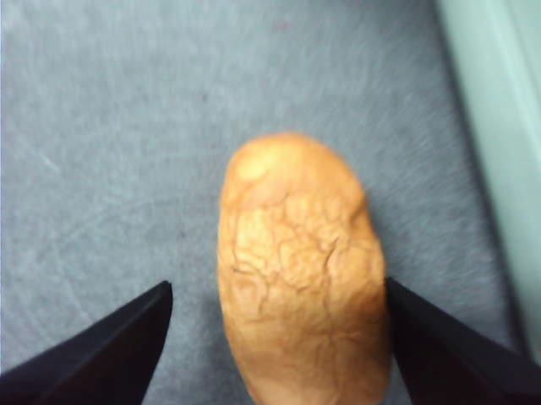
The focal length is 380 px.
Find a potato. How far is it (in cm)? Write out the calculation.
Position in the image: (296, 271)
Edge pixels: (217, 276), (384, 265)
Apparent span = √((384 − 217)² + (276 − 265)²) = 167 px
True span ≈ 4.8 cm
Depth = focal length × true span ÷ apparent span = 380 × 4.8 ÷ 167 = 10.9 cm
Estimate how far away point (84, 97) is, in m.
0.162
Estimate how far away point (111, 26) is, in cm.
17.1
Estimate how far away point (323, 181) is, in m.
0.111
